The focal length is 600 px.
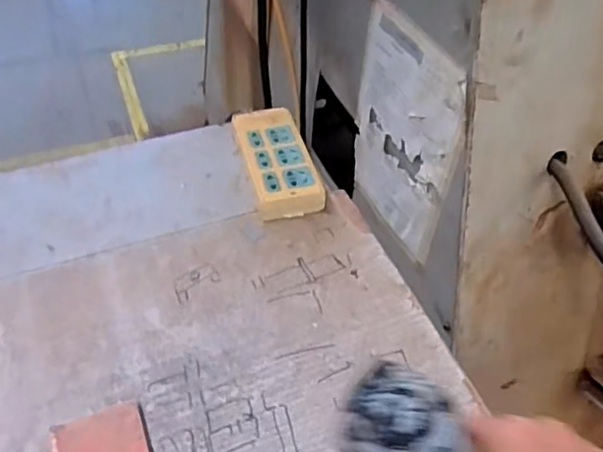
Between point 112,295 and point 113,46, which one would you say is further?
point 113,46

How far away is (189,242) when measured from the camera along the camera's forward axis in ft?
2.21

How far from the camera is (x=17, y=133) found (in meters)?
1.91

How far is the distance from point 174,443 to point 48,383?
0.441ft

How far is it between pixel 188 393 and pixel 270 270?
162 millimetres

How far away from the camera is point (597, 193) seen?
764mm

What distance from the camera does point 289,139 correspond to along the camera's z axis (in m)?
0.75

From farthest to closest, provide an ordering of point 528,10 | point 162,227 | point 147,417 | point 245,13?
1. point 245,13
2. point 162,227
3. point 528,10
4. point 147,417

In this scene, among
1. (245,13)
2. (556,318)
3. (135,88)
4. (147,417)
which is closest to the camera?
(147,417)

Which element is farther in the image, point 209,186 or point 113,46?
point 113,46

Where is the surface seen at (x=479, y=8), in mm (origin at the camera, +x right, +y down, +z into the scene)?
(174, -212, 586)

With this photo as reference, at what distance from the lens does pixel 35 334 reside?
1.911 feet

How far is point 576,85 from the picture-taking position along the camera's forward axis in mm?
685

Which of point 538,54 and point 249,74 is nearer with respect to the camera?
point 538,54

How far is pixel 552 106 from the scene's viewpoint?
684 mm

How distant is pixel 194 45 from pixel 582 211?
6.736ft

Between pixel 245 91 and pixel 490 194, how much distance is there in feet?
2.78

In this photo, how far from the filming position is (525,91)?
656mm

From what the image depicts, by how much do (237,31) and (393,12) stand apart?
0.73 m

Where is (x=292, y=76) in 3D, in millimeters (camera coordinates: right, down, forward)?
(-17, -271, 1092)

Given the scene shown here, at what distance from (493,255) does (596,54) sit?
259mm

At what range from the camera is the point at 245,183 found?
0.73m

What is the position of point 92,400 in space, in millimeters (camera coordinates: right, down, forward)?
(-188, 157, 540)
